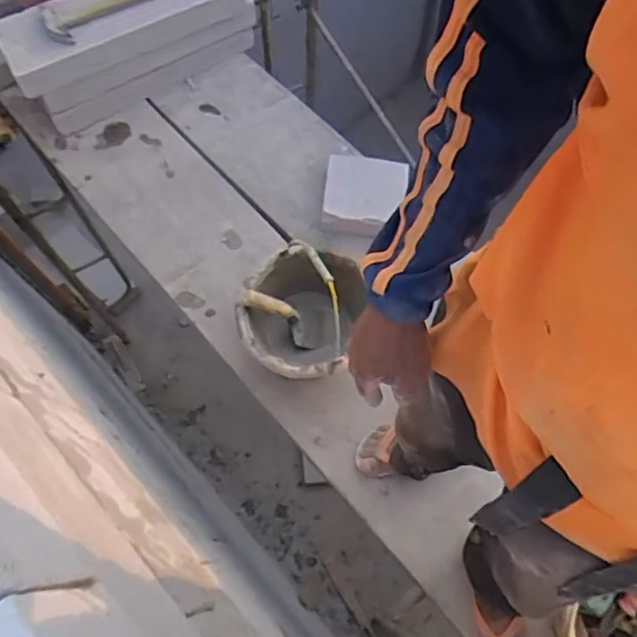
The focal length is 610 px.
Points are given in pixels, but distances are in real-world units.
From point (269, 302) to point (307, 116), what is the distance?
715 millimetres

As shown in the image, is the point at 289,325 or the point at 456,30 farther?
the point at 289,325

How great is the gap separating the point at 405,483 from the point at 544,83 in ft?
3.598

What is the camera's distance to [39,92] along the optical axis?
1.575 metres

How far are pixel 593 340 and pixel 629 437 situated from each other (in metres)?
0.055

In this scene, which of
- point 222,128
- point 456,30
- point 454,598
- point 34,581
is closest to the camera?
point 456,30

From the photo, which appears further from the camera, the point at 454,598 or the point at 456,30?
the point at 454,598

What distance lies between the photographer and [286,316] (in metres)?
1.349

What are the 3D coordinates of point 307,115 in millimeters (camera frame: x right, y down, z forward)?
(-32, -595, 1761)

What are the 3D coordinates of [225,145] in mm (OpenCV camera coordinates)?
(-263, -492, 1707)

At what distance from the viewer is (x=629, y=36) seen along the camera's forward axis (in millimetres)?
199

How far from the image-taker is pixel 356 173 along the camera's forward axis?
61.58 inches

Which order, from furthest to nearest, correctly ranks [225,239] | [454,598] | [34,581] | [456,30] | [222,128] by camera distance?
[222,128]
[225,239]
[454,598]
[34,581]
[456,30]

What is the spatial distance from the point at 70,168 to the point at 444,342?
1.481 m

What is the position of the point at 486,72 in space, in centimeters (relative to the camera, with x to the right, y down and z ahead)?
(11.1, -16.3, 40.1)

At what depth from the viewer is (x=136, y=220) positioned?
156.3 cm

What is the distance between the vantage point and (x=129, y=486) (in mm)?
1082

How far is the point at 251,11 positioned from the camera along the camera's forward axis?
178.4 centimetres

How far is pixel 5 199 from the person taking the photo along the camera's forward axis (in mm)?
2170

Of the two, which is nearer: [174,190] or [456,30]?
[456,30]

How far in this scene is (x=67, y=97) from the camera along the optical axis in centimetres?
161.3

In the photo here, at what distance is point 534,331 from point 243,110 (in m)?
1.549

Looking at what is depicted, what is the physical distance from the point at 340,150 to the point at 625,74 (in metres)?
1.533
